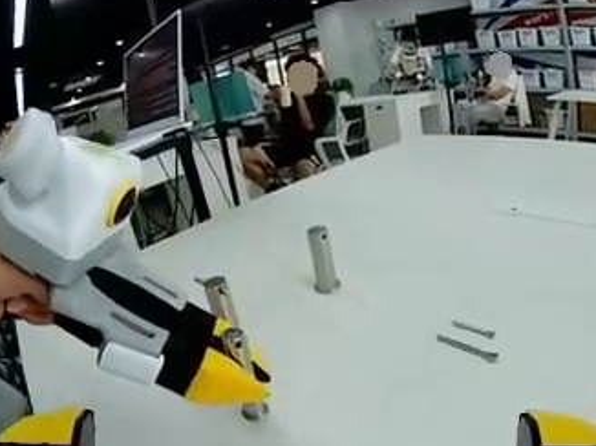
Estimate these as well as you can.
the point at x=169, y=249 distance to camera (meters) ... 0.597
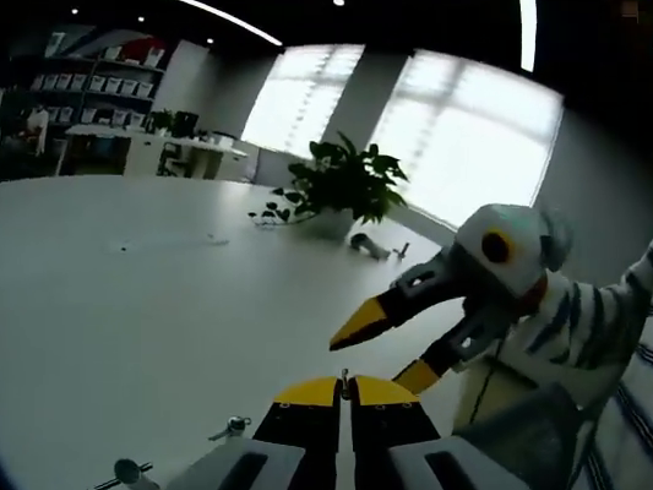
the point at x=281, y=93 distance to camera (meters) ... 3.469
